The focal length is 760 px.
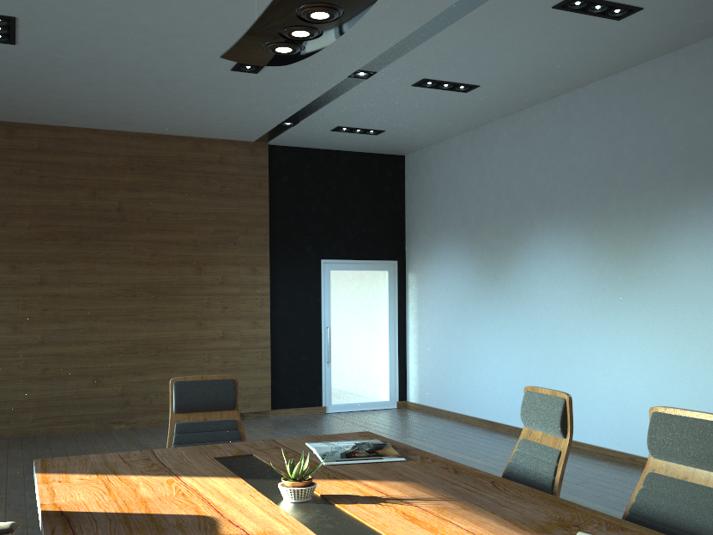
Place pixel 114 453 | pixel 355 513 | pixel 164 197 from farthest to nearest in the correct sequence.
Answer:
pixel 164 197, pixel 114 453, pixel 355 513

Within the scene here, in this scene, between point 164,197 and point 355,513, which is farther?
point 164,197

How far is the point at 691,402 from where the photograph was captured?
6.48 meters

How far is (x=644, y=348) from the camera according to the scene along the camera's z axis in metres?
6.98

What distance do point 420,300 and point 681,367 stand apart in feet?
15.3

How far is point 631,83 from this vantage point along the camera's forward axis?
23.8 ft

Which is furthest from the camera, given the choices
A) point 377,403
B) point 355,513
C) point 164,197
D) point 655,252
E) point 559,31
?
point 377,403

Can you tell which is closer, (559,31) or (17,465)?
(559,31)

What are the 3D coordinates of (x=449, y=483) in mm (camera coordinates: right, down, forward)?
(377, 878, 3041)

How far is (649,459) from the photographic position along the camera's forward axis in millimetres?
2980

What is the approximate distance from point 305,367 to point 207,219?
7.98 ft

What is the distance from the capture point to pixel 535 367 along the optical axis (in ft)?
27.6

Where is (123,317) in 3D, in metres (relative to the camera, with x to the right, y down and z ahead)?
(-2.91, 0.62, 9.45)

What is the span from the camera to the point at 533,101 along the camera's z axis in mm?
8411

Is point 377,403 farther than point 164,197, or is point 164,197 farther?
point 377,403

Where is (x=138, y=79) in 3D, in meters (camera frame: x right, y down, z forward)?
(-2.10, -1.80, 7.44)

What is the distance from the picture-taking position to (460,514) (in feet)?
8.49

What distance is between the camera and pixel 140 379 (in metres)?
9.49

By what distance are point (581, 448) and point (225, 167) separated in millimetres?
5648

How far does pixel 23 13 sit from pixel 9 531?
14.0 ft

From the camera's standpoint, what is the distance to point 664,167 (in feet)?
22.5

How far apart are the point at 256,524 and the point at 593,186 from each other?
6067 millimetres

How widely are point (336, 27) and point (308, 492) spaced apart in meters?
1.71
